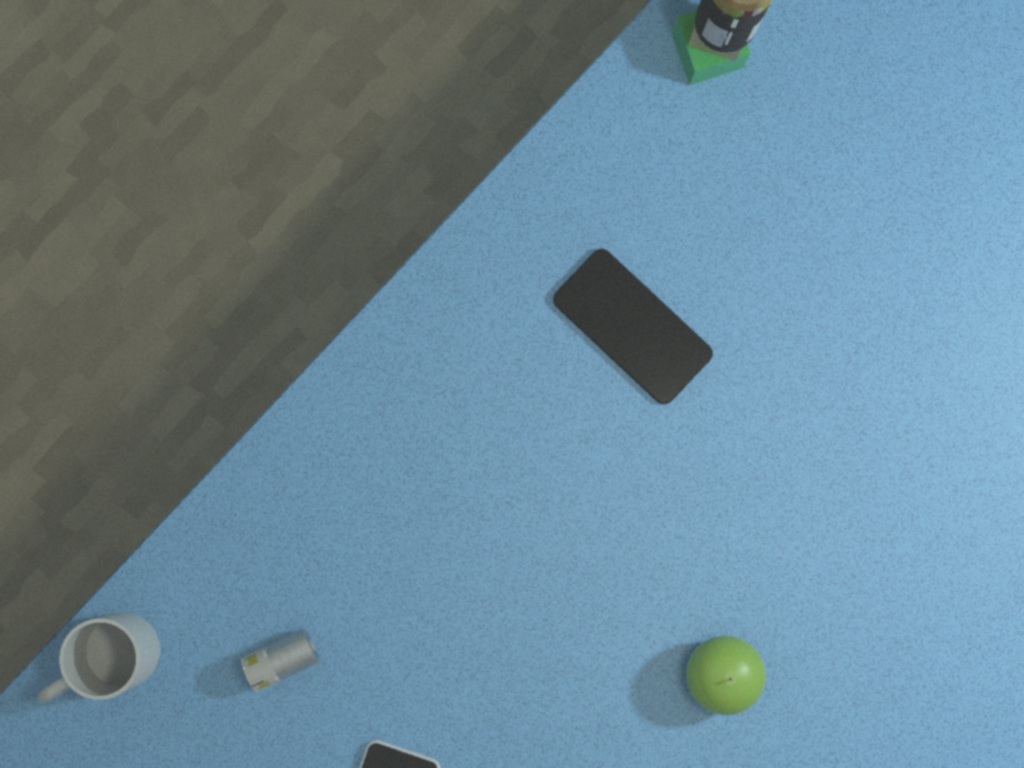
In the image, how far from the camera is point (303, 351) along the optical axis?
2.20m

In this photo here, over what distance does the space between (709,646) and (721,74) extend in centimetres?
51.3

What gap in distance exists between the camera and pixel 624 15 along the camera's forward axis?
2227 millimetres

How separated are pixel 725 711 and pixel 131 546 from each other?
38.46 inches

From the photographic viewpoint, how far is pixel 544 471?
1534 mm

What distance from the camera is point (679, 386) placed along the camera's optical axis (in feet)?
5.02

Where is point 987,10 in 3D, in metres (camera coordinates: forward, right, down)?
(1.562, 0.433, -0.340)

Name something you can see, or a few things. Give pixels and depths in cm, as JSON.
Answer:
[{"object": "phone", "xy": [632, 326], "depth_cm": 153.4}]

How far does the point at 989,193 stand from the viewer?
1.55 meters

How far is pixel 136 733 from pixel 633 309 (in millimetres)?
580

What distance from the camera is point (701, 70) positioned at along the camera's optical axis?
4.951 feet

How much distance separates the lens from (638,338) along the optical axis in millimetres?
1534

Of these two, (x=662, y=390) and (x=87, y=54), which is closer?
(x=662, y=390)

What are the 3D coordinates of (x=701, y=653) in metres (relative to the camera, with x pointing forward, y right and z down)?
(1.477, 0.163, 0.232)

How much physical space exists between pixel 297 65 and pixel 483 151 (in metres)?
0.27

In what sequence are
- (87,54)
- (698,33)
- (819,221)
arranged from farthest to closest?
(87,54) > (819,221) > (698,33)

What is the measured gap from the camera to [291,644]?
4.900ft
